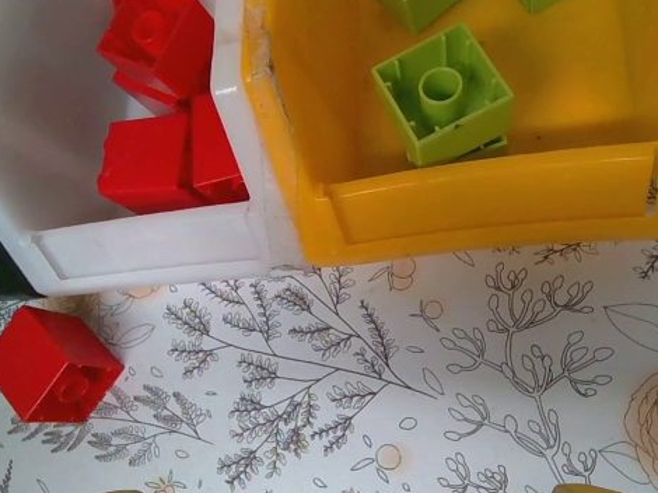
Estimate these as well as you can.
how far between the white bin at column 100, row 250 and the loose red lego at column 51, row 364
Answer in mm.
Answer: 51 mm
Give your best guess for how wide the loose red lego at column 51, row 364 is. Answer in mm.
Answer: 49 mm
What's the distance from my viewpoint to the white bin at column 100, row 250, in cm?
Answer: 20.5 cm
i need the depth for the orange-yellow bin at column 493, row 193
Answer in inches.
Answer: 6.2 in
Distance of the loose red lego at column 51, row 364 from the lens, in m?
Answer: 0.214 m
